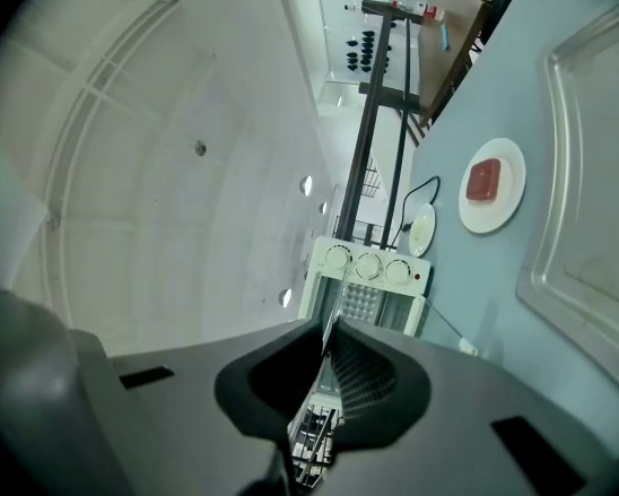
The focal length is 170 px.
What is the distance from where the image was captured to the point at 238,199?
11.397 ft

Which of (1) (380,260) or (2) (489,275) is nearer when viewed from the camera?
(2) (489,275)

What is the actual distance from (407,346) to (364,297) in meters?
0.533

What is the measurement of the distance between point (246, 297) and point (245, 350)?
469.7 centimetres

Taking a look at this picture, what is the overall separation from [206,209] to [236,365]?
11.141 feet

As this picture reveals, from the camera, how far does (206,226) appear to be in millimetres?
2923

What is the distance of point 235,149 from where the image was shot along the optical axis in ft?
9.839

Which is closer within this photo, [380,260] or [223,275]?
[380,260]

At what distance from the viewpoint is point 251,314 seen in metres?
4.533

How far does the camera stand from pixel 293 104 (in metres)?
2.566

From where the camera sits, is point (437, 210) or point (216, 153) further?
point (216, 153)

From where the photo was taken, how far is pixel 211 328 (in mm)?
3318

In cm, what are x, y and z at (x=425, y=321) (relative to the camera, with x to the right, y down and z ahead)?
(24.1, 16.1, 29.9)

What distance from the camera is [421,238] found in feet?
1.261

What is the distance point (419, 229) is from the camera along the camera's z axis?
40.4cm

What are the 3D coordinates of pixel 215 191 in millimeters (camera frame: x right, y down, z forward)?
(-1758, -1014, 2904)

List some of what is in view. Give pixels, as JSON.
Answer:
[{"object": "white plate", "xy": [490, 186]}, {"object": "rack wires", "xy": [310, 433]}, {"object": "baking tray", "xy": [618, 214]}]

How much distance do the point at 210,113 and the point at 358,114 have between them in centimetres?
277.4
